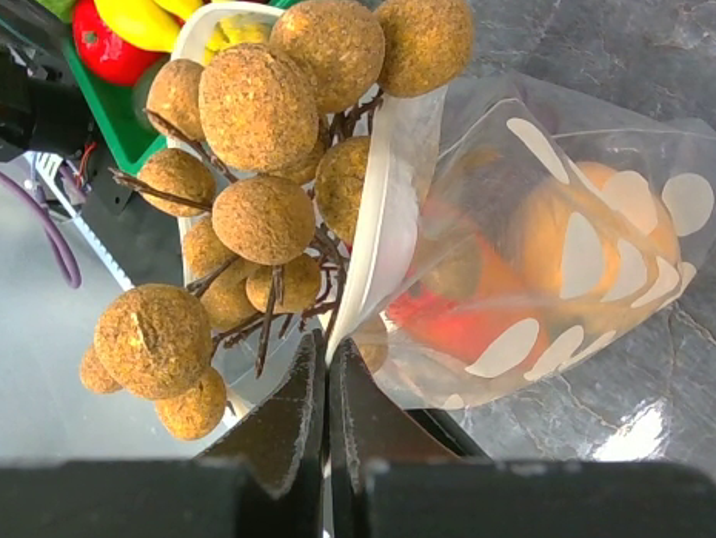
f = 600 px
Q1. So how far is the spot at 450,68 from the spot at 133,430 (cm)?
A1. 48.9cm

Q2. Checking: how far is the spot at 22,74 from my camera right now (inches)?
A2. 18.1in

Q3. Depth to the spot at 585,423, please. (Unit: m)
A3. 0.340m

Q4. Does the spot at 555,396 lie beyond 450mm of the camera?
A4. No

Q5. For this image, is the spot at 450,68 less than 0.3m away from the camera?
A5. Yes

